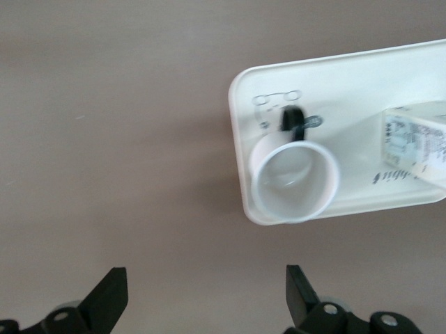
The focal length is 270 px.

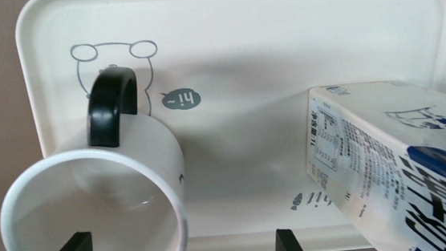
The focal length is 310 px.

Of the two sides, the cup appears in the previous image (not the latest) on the right.
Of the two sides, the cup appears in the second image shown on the left.
